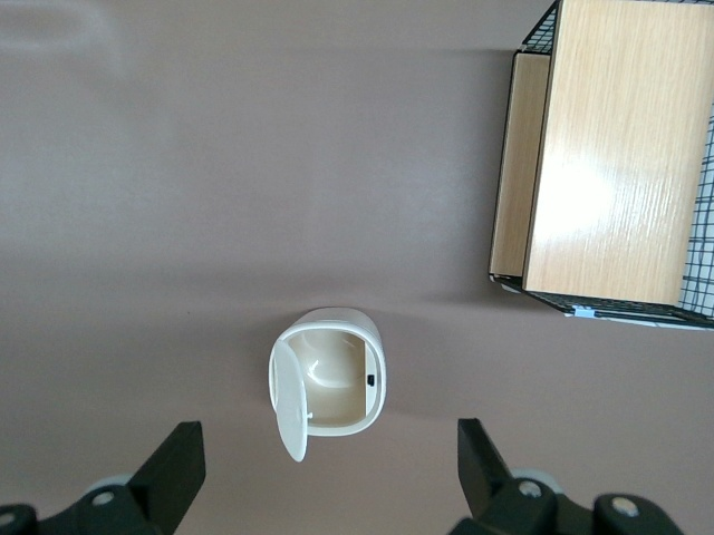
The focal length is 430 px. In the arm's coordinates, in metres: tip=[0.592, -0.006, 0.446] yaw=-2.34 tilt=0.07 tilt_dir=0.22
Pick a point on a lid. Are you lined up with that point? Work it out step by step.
Lid: pixel (288, 399)
Going straight down, the gripper lands at: (375, 276)
Gap right in the picture ≈ -0.092 m
Gap up in the picture ≈ -0.114 m
Picture right, in the arm's axes = (cos(yaw), sin(yaw)) = (cos(-2.34), sin(-2.34)) = (-0.696, -0.718)
Picture up, in the arm's axes = (-sin(yaw), cos(yaw)) = (0.718, -0.696)
Move = gap right × picture right + gap up × picture up = -0.092 × (-0.696, -0.718) + (-0.114) × (0.718, -0.696) = (-0.018, 0.145) m
Target = tip + move = (0.592, -0.006) + (-0.018, 0.145) = (0.574, 0.139) m
Distance to move = √((-0.018)² + 0.145²) = 0.146 m
Lined up (within 0.02 m)? 0.146 ≥ 0.02, so no
